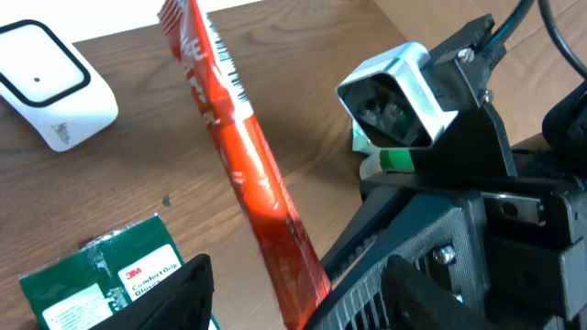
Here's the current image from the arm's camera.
What is the Euclidean distance from the gripper fingertips to the white scanner near column 55, row 87? No need to be exact. Tell me briefly.
=> The white scanner near column 55, row 87 is 37 cm away.
